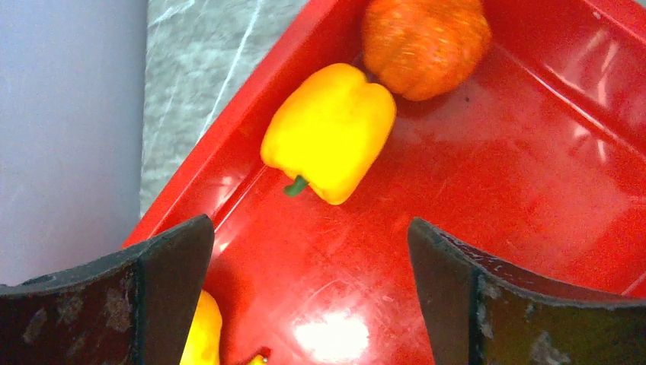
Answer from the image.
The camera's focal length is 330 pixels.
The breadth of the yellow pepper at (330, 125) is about 64 millimeters.
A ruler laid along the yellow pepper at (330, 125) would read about 90 millimeters.
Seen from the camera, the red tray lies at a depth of 232 millimeters.
